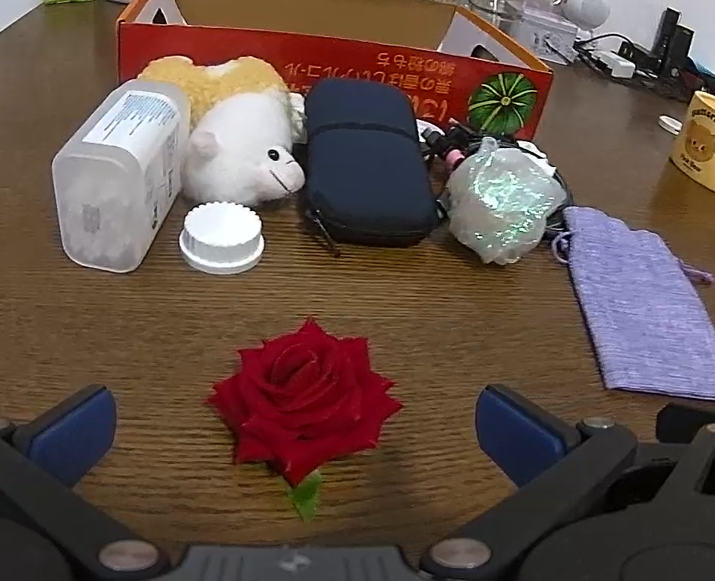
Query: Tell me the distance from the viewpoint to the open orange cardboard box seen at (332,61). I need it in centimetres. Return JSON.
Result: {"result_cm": 36.8}
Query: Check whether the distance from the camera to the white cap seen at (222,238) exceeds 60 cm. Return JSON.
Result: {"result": false}
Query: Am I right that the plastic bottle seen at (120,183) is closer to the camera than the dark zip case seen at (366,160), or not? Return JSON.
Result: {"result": true}
